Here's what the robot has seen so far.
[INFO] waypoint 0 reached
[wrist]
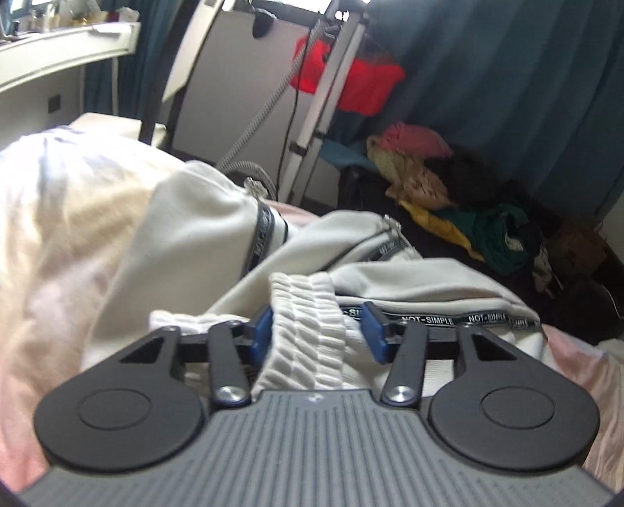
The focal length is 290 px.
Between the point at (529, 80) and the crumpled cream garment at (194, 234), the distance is one thousand four hundred twelve millimetres.
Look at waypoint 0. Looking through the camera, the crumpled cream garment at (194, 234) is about two hundred five millimetres away.
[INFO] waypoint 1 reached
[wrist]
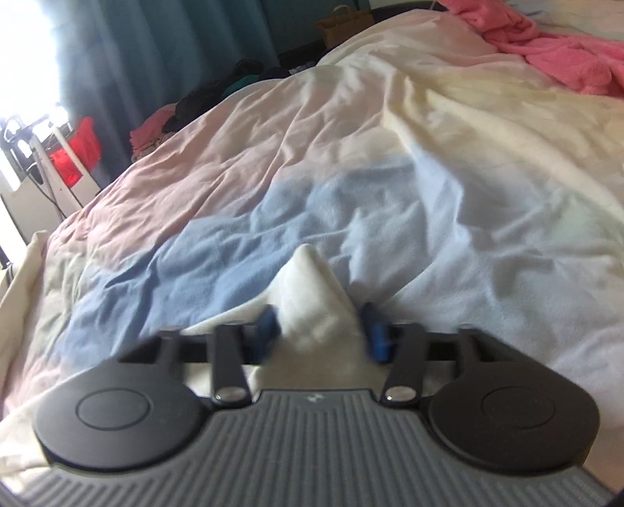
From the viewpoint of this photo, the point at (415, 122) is two hundred seventy-seven millimetres away.
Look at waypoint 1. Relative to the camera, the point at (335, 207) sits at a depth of two hundred thirty millimetres.
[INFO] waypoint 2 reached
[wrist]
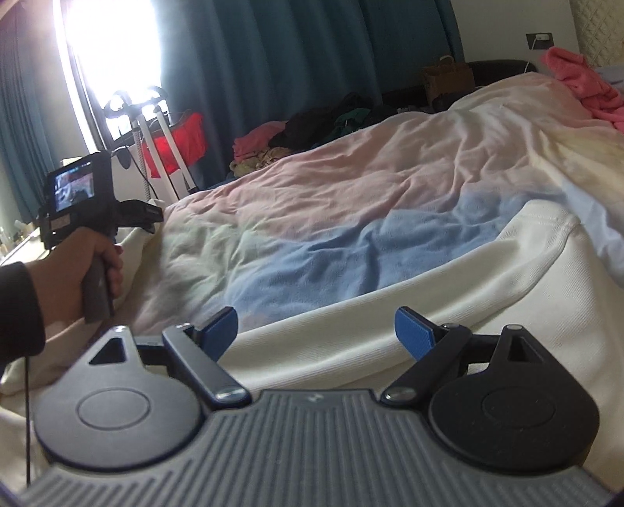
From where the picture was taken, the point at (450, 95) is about one thousand one hundred thirty-six millimetres away.
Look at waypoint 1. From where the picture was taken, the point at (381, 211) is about two hundred thirteen millimetres away.
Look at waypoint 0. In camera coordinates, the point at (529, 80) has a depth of eight hundred seventy-two millimetres.
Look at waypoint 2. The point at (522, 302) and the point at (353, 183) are two hundred ninety-seven millimetres apart.
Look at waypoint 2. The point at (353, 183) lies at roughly four hundred eight millimetres from the camera.
